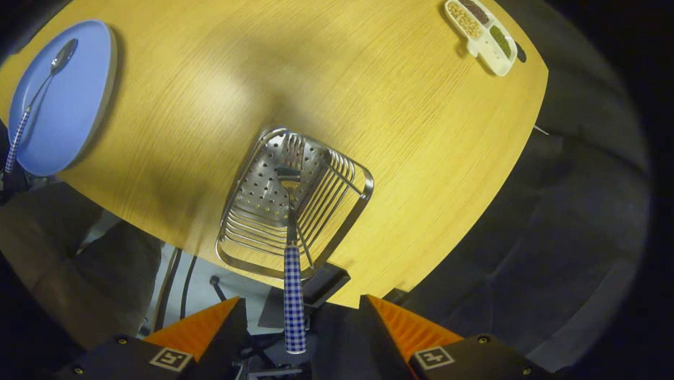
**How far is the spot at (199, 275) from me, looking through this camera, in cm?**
92.8 centimeters

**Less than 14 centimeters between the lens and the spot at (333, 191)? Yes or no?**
No

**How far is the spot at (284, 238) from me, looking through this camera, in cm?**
26.3 centimeters

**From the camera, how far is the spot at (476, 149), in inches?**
11.8 inches

